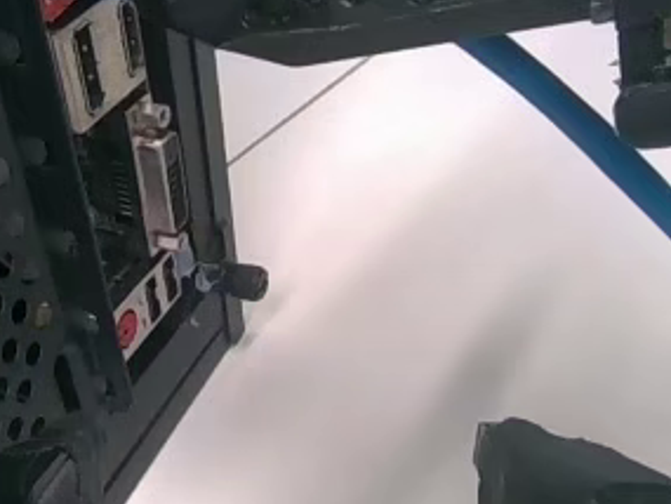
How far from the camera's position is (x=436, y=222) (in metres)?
0.306

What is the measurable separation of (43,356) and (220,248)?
0.076 m

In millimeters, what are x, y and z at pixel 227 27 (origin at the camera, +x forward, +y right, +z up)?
(135, -16, 32)

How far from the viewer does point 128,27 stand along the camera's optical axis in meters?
0.188

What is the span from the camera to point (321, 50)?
130mm

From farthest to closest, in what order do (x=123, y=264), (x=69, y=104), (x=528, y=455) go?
(x=123, y=264) > (x=69, y=104) > (x=528, y=455)

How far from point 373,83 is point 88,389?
21.6 cm

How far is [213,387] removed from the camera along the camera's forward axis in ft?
0.828

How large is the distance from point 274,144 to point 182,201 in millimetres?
134

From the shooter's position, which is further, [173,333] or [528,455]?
[173,333]

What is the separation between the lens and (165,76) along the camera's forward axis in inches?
8.11

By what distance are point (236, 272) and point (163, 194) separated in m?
0.050

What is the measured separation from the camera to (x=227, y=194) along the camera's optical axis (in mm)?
242

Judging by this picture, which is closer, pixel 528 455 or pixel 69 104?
pixel 528 455

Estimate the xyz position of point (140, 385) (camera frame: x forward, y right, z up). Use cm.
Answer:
(21.8, -4.7, -3.2)

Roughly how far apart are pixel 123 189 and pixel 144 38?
32 millimetres

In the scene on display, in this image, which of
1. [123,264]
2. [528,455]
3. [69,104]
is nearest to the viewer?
[528,455]

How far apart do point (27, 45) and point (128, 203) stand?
5.3cm

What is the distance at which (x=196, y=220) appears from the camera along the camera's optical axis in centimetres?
23.1

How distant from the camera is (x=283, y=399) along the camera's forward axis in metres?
0.247

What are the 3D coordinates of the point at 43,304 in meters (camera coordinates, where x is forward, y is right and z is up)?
(0.177, -0.057, -0.010)

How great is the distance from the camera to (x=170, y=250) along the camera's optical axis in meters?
0.220
